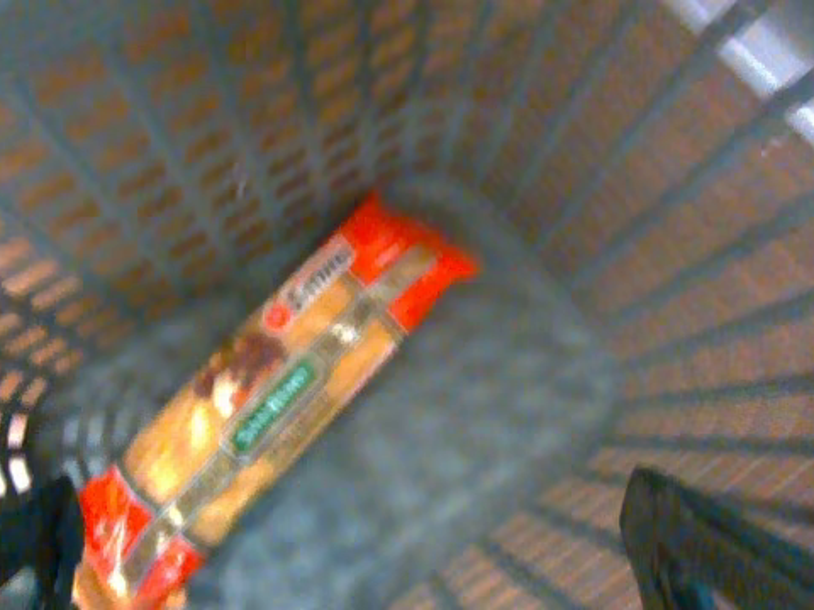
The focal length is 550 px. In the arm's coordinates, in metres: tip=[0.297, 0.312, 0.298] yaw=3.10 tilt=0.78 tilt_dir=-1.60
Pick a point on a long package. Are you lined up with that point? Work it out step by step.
Long package: pixel (239, 422)
Where the gripper would land if it went straight down: (357, 492)
Error right in the picture ≈ -0.075 m
Error up in the picture ≈ 0.041 m
Picture right, in the arm's axes = (cos(yaw), sin(yaw)) = (cos(3.10), sin(3.10)) = (-0.999, 0.042)
Picture up, in the arm's axes = (-sin(yaw), cos(yaw)) = (-0.042, -0.999)
Move = error right × picture right + error up × picture up = -0.075 × (-0.999, 0.042) + 0.041 × (-0.042, -0.999) = (0.073, -0.044) m
Target = tip + move = (0.297, 0.312) + (0.073, -0.044) = (0.370, 0.268) m
Length of the move = √(0.073² + (-0.044)²) = 0.085 m
Lined up (within 0.02 m)? 0.085 ≥ 0.02, so no
